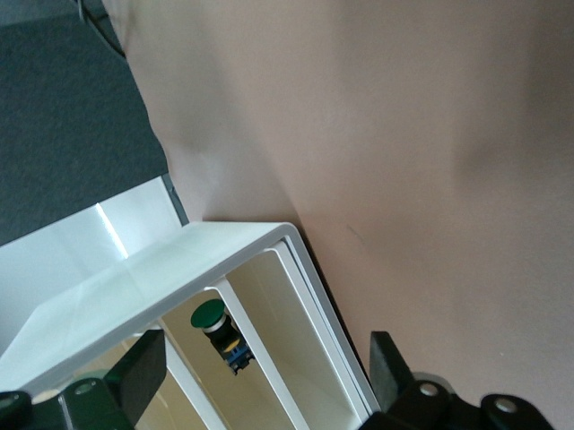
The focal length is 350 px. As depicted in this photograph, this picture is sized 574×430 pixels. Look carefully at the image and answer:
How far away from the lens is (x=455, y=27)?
0.142m

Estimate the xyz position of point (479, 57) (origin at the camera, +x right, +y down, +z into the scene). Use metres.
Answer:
(0.077, -0.066, 0.140)

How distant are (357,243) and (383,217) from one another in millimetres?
46

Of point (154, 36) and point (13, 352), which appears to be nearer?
point (13, 352)

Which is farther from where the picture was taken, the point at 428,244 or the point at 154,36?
the point at 154,36

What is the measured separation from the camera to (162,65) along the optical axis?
1.432ft

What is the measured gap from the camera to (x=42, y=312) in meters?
0.463

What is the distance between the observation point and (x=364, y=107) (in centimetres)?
20.4

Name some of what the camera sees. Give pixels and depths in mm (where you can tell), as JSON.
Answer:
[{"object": "green-capped button", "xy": [216, 327], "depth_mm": 354}, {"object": "cabinet", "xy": [135, 270]}]

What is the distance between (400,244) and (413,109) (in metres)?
0.094

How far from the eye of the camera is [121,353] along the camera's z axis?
1.129 feet

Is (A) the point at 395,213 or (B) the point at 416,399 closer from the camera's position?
(B) the point at 416,399

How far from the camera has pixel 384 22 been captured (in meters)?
0.167

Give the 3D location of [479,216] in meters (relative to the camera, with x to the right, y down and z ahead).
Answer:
(0.096, -0.001, 0.176)

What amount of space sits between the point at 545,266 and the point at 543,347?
5.2 centimetres

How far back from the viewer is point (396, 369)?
4.61 inches

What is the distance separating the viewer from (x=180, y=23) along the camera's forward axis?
1.124ft

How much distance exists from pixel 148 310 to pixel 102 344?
0.128 feet
